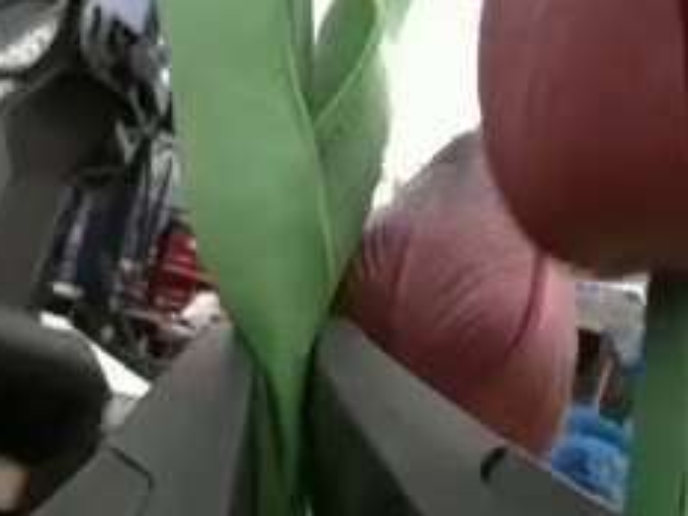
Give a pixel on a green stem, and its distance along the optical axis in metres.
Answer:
[286,333], 0.100 metres

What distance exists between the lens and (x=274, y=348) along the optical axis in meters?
0.10

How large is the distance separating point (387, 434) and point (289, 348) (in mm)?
22

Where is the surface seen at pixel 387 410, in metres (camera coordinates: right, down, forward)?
(0.003, 0.013, 0.085)

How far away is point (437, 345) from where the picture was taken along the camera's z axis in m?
0.12

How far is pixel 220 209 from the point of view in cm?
10.1

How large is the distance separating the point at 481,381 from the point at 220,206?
1.57 inches

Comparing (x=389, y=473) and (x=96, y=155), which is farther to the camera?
(x=96, y=155)

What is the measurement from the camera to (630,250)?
0.376 feet

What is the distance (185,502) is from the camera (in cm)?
6.6

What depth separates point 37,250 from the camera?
47.4 centimetres

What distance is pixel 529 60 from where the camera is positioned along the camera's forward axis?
4.28 inches

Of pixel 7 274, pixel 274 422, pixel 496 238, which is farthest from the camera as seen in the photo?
pixel 7 274

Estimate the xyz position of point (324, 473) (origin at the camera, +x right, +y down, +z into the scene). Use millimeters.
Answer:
(-2, 21, 98)

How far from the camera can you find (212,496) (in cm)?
6.8

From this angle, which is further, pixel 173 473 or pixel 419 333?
pixel 419 333

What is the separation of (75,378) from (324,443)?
4.30 inches
